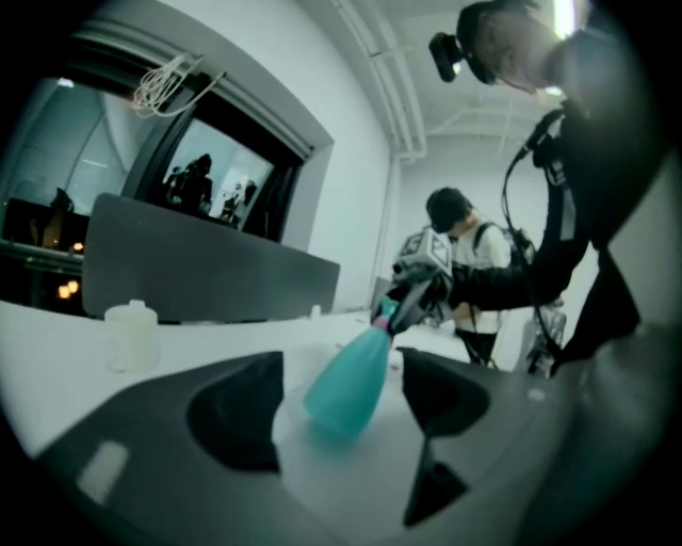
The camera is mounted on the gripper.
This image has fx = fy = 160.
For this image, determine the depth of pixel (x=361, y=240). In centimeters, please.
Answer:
135cm
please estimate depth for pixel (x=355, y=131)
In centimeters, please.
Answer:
101cm
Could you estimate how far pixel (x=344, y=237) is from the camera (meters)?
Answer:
1.10m
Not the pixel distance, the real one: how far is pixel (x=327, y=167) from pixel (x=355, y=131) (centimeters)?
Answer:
56cm
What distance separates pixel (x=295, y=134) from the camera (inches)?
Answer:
31in
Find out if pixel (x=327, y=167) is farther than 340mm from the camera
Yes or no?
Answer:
Yes
